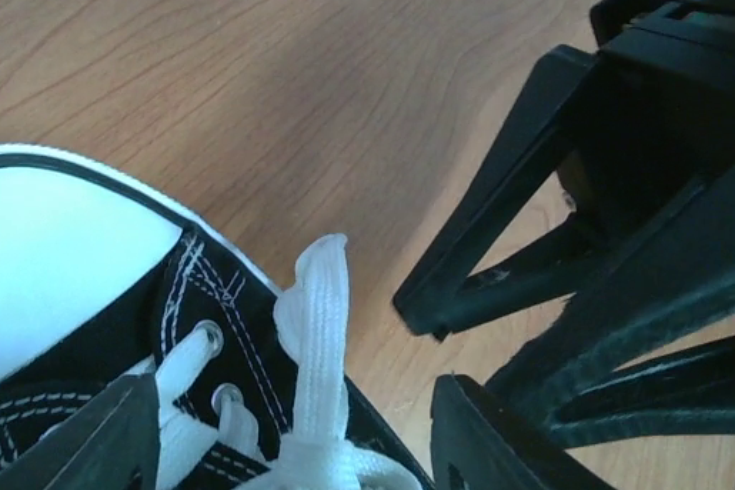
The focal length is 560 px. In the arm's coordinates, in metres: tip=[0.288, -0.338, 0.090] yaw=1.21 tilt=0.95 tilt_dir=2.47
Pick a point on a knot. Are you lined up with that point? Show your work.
Knot: pixel (308, 465)
Where the gripper would land, going straight down: (234, 427)
Error right in the picture ≈ 0.009 m
Error up in the picture ≈ -0.008 m
Picture right, in the arm's axes = (cos(yaw), sin(yaw)) = (cos(1.21), sin(1.21)) = (0.353, 0.936)
Picture up, in the arm's axes = (-sin(yaw), cos(yaw)) = (-0.936, 0.353)
Move = error right × picture right + error up × picture up = 0.009 × (0.353, 0.936) + (-0.008) × (-0.936, 0.353) = (0.011, 0.006) m
Target = tip + move = (0.288, -0.338) + (0.011, 0.006) = (0.299, -0.332) m
Length of the move = √(0.011² + 0.006²) = 0.013 m
Lined up (within 0.02 m)? 0.013 < 0.02, so yes
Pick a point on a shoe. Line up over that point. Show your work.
Shoe: pixel (30, 277)
Where the gripper would land, going straight down: (234, 427)
Error right in the picture ≈ -0.049 m
Error up in the picture ≈ 0.030 m
Picture right, in the arm's axes = (cos(yaw), sin(yaw)) = (cos(1.21), sin(1.21)) = (0.353, 0.936)
Picture up, in the arm's axes = (-sin(yaw), cos(yaw)) = (-0.936, 0.353)
Move = error right × picture right + error up × picture up = -0.049 × (0.353, 0.936) + 0.030 × (-0.936, 0.353) = (-0.045, -0.035) m
Target = tip + move = (0.288, -0.338) + (-0.045, -0.035) = (0.243, -0.373) m
Length of the move = √((-0.045)² + (-0.035)²) = 0.057 m
Lined up to begin with (within 0.02 m)? 0.057 ≥ 0.02, so no
